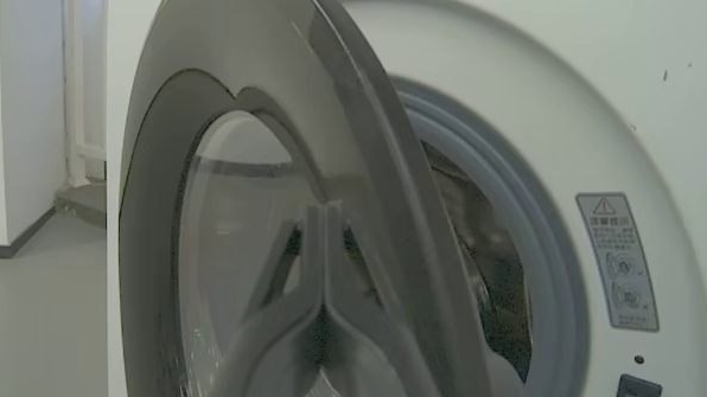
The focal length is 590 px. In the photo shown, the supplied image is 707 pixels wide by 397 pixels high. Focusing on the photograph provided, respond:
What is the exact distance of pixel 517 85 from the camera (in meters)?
0.356

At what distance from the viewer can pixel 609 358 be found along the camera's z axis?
14.43 inches

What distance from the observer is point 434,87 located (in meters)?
0.383

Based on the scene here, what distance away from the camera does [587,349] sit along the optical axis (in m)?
0.372

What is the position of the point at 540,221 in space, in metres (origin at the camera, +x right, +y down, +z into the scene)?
(0.111, 0.012, 0.366)

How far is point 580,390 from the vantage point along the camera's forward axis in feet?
1.250

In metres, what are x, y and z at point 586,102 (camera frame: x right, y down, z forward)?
(0.131, -0.055, 0.336)

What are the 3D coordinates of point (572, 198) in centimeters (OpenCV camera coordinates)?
(12.7, -0.1, 35.6)

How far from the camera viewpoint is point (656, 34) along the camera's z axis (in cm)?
30.1

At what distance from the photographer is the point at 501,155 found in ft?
1.212

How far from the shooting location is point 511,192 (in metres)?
0.372

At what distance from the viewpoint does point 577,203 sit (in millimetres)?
355
